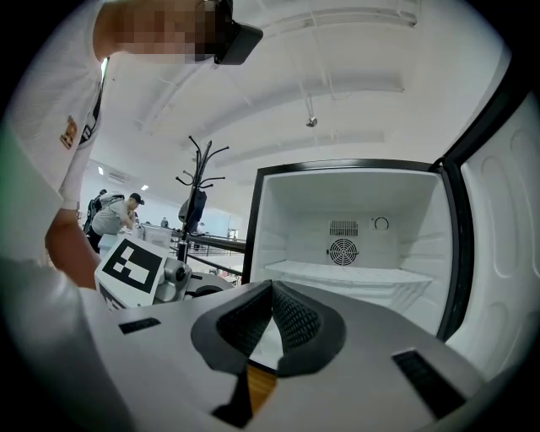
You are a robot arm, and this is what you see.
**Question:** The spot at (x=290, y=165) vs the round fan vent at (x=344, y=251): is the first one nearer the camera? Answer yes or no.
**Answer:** yes

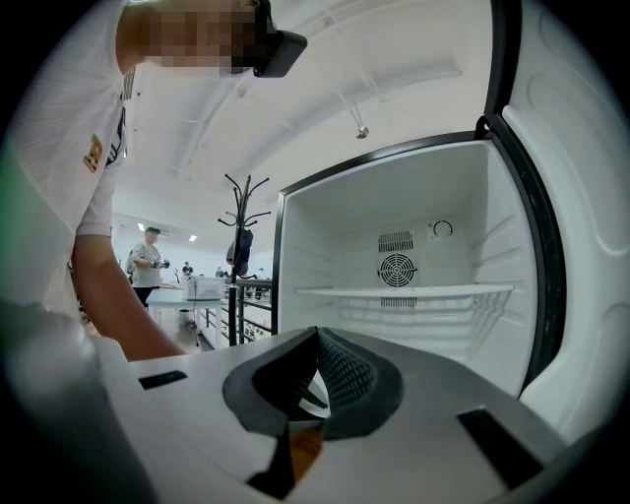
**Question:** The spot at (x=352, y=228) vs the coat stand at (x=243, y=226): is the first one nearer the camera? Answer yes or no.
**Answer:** yes

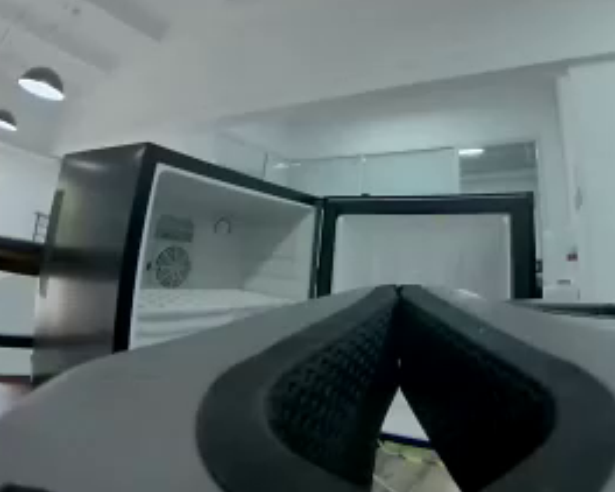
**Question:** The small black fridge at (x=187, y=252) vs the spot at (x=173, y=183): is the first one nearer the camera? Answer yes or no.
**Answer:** no

